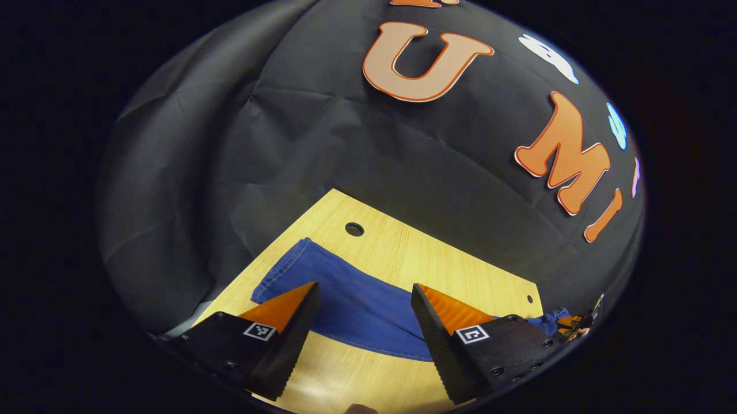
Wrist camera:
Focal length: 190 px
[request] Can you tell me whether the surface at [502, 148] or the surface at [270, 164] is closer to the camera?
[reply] The surface at [502, 148]
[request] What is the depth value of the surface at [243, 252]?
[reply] About 73.9 cm
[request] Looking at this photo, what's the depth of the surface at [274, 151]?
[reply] About 57.2 cm
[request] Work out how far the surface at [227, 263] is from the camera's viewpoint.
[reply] About 70.6 cm
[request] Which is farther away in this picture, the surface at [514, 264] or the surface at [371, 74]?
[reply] The surface at [514, 264]
